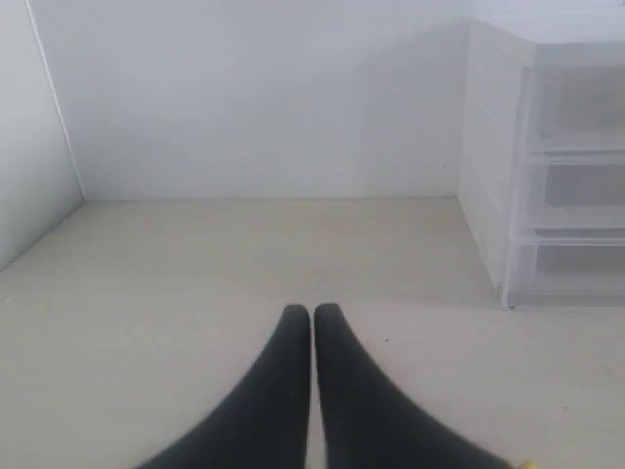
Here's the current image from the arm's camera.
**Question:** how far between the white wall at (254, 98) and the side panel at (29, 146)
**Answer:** 29.7 centimetres

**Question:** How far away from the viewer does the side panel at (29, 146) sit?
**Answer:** 62.9 centimetres

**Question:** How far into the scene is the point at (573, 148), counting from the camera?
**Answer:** 40.1 centimetres

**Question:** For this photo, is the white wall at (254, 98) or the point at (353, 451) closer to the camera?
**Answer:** the point at (353, 451)

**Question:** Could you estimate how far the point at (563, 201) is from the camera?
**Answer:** 42.5 centimetres

